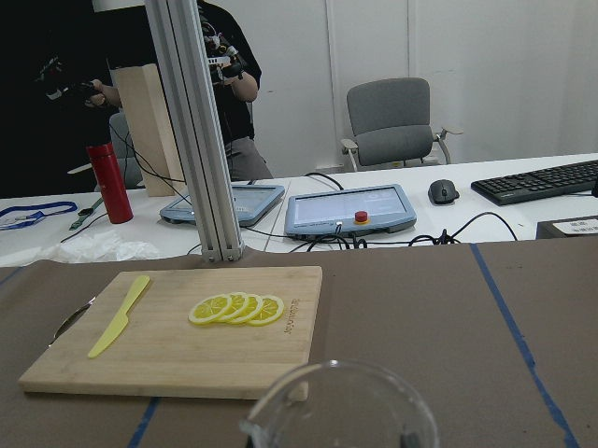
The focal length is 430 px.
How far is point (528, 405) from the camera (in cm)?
40.4
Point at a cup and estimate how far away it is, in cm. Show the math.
Position in the image: (331, 403)
Opposite edges: (255, 404), (425, 404)
Size in the image = 425 - 255 = 170 px
Physical size: about 16.5 cm
Distance from the camera = focal length * physical size / size in the image = 430 * 16.5 / 170 = 41.7 cm
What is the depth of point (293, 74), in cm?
243.3
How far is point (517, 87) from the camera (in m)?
2.378
